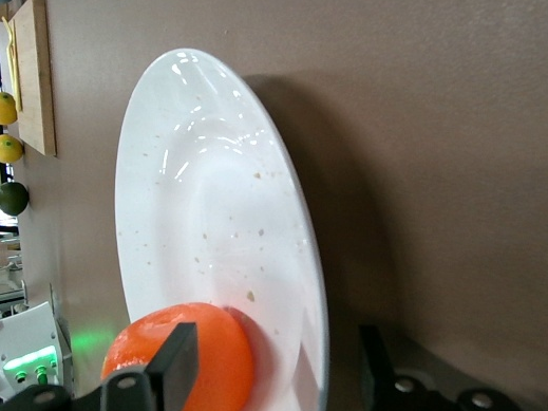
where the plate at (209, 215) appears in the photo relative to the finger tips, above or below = above
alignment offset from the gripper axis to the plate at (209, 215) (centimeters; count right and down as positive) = (-5, -4)
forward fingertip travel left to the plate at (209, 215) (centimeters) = 8
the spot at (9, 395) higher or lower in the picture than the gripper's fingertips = lower
